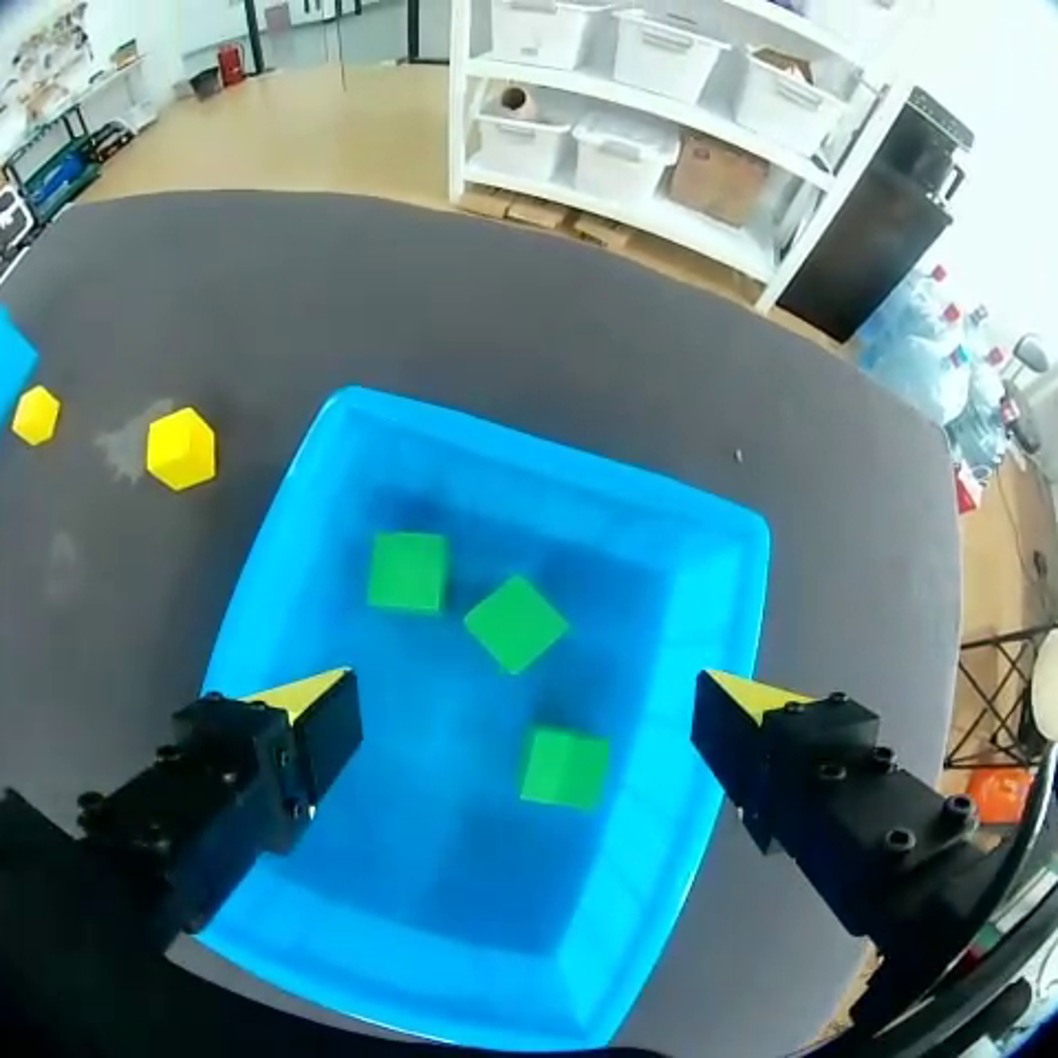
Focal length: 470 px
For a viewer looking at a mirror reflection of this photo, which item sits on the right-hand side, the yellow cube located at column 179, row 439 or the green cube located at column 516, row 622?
the yellow cube

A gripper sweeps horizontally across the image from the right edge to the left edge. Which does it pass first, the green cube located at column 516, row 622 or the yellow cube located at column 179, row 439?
the green cube

